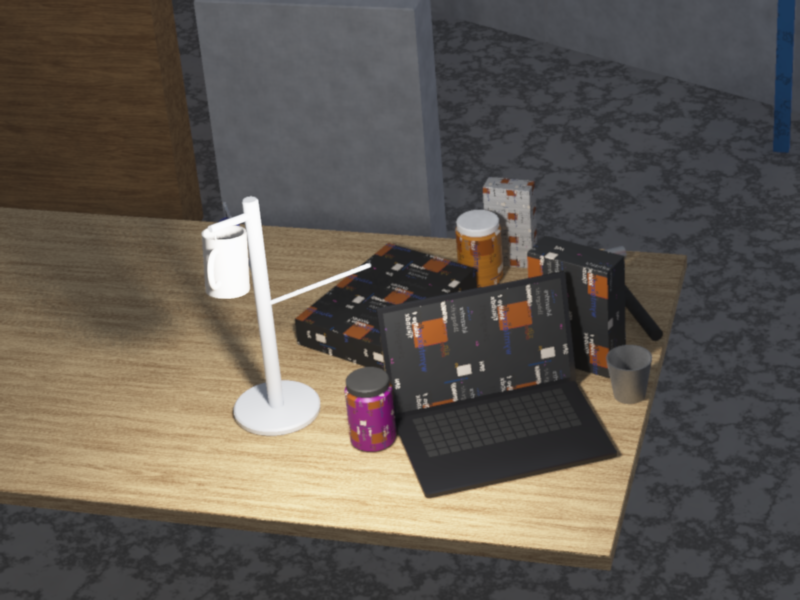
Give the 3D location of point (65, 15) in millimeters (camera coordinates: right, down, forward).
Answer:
(-906, -771, 5331)

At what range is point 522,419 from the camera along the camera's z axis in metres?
3.295

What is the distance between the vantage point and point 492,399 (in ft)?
10.994

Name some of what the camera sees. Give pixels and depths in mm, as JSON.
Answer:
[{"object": "mug", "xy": [226, 262], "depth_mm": 3141}]

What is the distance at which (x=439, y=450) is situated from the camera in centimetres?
323.9

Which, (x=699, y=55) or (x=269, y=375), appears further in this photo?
(x=699, y=55)

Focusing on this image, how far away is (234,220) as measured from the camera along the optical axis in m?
3.142

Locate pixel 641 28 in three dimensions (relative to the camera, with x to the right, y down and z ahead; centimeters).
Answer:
(77.3, -86.9, 630.1)

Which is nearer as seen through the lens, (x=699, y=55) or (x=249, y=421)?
(x=249, y=421)

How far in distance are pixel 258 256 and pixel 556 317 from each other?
1.710 feet

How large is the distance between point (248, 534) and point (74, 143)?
1533mm

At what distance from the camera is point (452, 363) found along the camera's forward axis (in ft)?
10.881

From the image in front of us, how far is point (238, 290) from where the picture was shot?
3.167 metres

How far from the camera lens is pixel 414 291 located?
140.69 inches

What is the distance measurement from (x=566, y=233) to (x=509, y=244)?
1864 millimetres

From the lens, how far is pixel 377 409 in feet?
10.568

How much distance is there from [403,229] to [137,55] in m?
0.925

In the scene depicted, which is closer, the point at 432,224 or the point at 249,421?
the point at 249,421
